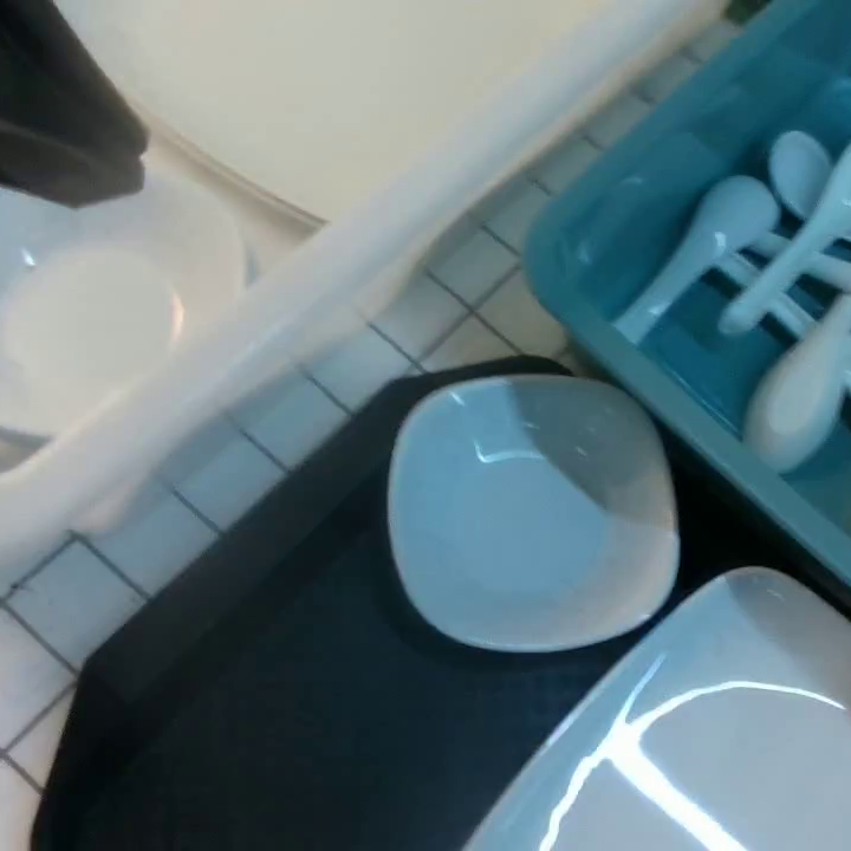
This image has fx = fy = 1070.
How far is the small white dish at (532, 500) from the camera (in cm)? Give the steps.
Real size ≈ 12.7 cm
Opposite edges: (390, 527), (674, 498)
Size in the image = √((674 − 390)² + (527 − 498)²) = 285 px
Depth = focal length × real size / size in the image = 1070 × 12.7 / 285 = 47.7 cm
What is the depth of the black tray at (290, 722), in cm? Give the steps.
Real size ≈ 15.8 cm
Opposite edges: (230, 533), (484, 813)
Size in the image = √((484 − 230)² + (813 − 533)²) = 378 px
Depth = focal length × real size / size in the image = 1070 × 15.8 / 378 = 44.7 cm
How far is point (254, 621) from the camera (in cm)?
45.0
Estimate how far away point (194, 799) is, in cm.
43.4
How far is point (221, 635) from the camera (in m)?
0.440
